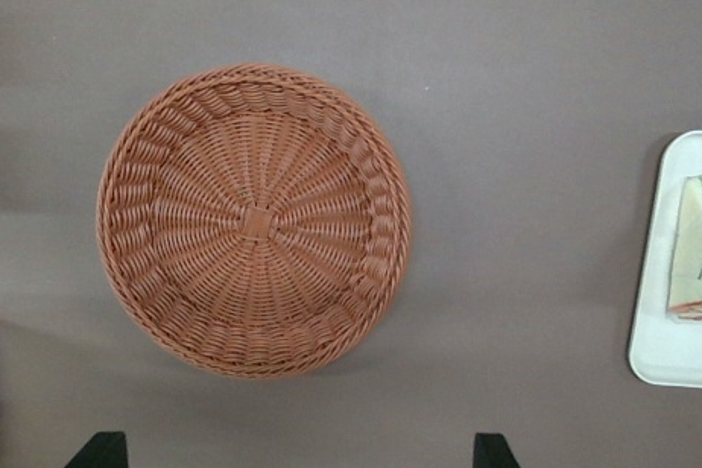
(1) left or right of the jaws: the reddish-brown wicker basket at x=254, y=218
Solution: The answer is left.
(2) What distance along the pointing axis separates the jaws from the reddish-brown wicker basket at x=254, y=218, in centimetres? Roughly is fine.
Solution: 44 centimetres in the pointing direction.
